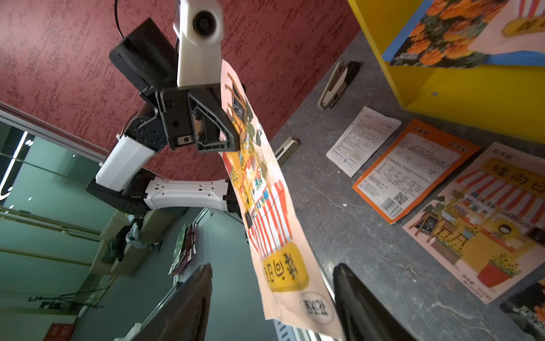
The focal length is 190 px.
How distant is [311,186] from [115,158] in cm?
42.2

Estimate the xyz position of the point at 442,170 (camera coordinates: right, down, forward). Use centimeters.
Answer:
(28.1, 0.6, 30.8)

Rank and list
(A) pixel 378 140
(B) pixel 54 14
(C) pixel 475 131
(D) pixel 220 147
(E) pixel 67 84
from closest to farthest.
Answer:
(D) pixel 220 147, (C) pixel 475 131, (A) pixel 378 140, (B) pixel 54 14, (E) pixel 67 84

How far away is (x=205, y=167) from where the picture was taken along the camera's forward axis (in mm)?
786

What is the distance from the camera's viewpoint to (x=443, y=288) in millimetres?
254

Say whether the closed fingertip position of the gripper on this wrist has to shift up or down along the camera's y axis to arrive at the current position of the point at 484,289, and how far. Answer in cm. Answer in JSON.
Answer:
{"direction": "down", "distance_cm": 8.6}

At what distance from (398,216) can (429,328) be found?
0.14m

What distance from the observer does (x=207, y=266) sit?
9.4 cm

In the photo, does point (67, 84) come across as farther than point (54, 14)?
Yes

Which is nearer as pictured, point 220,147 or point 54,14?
point 220,147

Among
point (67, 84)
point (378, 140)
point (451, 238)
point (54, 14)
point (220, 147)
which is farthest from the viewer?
point (67, 84)

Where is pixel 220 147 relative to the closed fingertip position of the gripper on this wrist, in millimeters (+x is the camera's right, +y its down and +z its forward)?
(-49, -69, 96)

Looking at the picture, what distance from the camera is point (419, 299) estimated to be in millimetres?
266

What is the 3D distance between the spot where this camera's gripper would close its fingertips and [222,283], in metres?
0.57

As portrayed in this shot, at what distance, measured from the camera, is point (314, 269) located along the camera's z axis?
0.09 metres

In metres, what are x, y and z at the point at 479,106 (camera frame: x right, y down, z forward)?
(0.337, -0.089, 0.304)

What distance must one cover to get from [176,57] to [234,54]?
436 mm

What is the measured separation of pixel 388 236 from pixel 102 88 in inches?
31.65

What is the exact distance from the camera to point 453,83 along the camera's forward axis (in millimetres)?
344

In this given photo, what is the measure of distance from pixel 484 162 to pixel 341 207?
22.5cm

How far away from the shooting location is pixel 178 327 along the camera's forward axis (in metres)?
0.07

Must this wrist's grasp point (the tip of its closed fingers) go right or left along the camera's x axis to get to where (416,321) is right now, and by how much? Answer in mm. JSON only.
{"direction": "right", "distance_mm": 200}

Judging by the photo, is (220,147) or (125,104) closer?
(220,147)

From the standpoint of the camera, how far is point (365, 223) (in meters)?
0.36

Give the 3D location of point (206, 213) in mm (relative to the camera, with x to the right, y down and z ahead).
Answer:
(-284, 197, 866)

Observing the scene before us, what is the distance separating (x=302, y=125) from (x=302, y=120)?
0.02 metres

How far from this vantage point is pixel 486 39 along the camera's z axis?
0.682 ft
